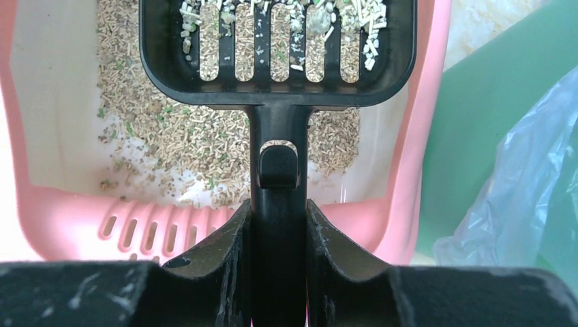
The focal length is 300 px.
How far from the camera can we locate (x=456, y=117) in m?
0.202

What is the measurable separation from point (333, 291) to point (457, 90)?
0.211 meters

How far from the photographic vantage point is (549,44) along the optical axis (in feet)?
0.495

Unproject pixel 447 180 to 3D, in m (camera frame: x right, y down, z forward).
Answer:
(0.104, 0.010, 0.193)

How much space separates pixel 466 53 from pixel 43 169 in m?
0.421

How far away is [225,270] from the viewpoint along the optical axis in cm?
7.2

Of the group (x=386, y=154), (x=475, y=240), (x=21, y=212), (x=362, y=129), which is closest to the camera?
(x=475, y=240)

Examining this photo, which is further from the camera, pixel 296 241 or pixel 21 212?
pixel 21 212

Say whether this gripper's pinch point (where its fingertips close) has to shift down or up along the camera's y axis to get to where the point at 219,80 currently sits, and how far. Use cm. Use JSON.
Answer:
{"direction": "up", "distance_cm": 5.6}

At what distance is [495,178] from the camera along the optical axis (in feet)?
0.381

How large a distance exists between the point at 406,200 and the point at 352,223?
38 mm

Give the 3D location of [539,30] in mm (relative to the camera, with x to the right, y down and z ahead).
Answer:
(141, -76, 165)

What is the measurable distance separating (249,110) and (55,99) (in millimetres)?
190

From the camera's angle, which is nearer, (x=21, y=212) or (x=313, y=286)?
(x=313, y=286)

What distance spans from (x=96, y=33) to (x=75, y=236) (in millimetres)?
185

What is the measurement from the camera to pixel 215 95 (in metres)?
0.110

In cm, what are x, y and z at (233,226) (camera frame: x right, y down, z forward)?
(-2.0, 2.2, 10.6)

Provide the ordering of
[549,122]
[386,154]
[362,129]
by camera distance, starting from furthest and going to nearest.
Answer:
1. [362,129]
2. [386,154]
3. [549,122]

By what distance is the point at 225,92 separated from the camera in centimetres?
11.0

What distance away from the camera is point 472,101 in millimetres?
194

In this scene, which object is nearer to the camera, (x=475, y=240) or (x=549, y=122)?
(x=549, y=122)

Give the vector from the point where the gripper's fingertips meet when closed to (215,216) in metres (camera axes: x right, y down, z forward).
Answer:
(-0.044, 0.013, 0.043)

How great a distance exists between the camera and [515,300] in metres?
0.032

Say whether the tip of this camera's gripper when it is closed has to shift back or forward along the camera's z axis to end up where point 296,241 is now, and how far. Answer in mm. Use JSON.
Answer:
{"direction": "back", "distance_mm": 32}

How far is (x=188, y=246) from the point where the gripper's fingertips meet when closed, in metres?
0.072

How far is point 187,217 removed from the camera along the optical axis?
0.618ft

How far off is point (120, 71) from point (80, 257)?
167 millimetres
